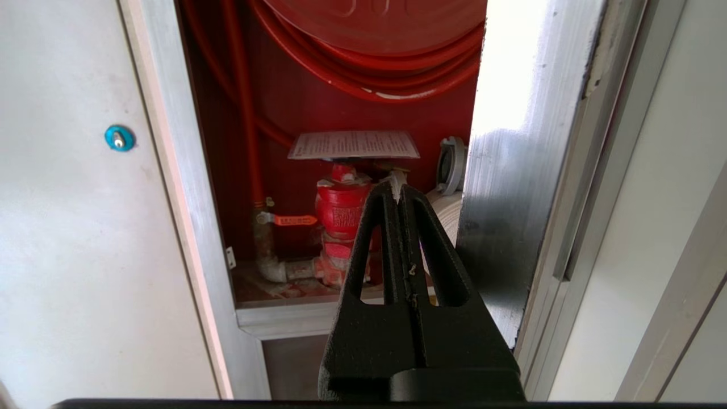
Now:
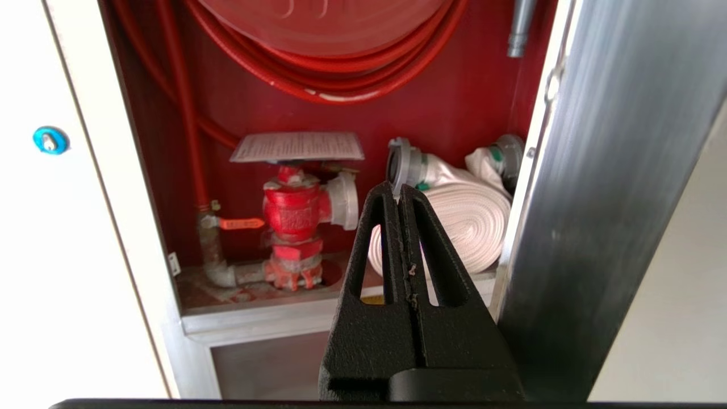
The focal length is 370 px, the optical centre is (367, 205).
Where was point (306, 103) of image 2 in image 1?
[362, 102]
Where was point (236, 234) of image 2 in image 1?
[289, 230]
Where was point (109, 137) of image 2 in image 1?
[178, 134]
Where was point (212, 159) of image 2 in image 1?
[268, 157]
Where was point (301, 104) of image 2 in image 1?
[356, 102]
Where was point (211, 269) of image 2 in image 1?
[263, 264]
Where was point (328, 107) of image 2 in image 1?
[383, 105]
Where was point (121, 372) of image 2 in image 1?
[174, 360]
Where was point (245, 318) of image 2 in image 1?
[295, 313]
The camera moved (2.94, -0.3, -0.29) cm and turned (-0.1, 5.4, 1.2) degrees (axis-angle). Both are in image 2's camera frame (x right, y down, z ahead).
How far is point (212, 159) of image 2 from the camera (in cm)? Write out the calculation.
In image 1: (268, 157)
Lens distortion: small
Without the rotation = (268, 157) rotated by (0.1, -5.4, -1.2) degrees = (228, 157)
Disparity in x = 228 - 212 = 16 px
Pixels from centre = 228 - 367 = -139 px
Depth = (focal length * move right - pixels from centre * move ahead) / disparity = (370 * 2.94 - (-139) * (-0.29)) / 16 = (1087.8 - 40.31) / 16 = 1047.49 / 16 = 65.5 cm
